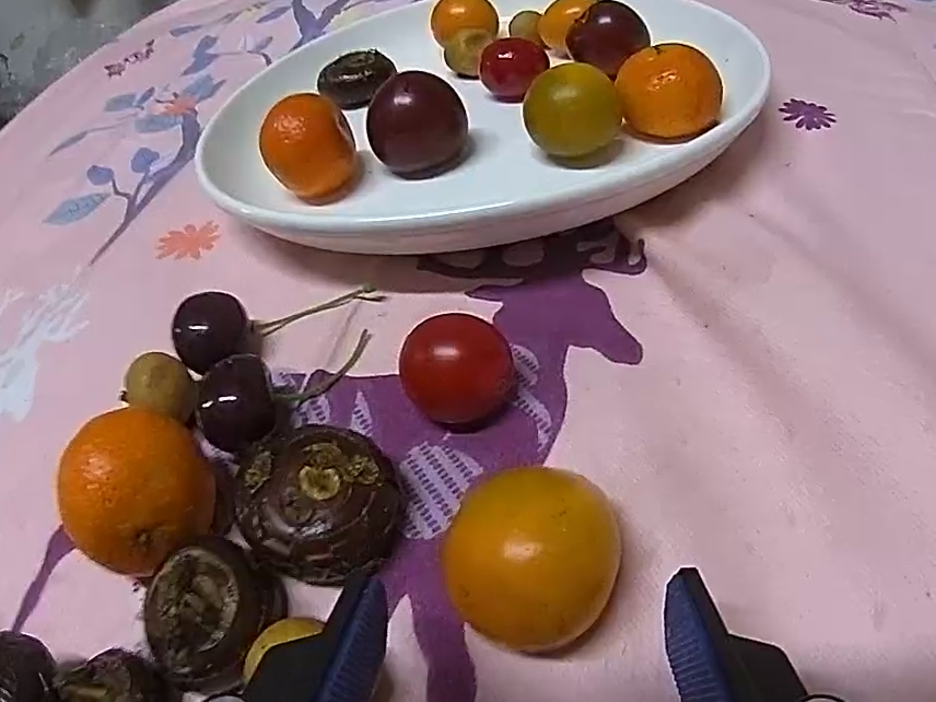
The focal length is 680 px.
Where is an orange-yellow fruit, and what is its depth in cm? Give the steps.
Position in the image: (533, 540)
Edge pixels: (490, 639), (573, 473)
Span in pixels = sqrt((573 - 490)^2 + (639 - 473)^2) = 186 px
True span: about 3.7 cm
Depth = focal length * true span / span in pixels = 680 * 3.7 / 186 = 13.5 cm
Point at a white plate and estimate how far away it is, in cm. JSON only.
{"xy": [538, 200], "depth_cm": 18.8}
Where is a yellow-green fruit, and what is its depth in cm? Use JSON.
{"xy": [155, 383], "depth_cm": 18.6}
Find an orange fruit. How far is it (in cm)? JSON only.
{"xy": [131, 477], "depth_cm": 14.5}
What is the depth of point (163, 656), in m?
0.134
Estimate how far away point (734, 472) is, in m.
0.162
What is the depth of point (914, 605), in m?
0.128
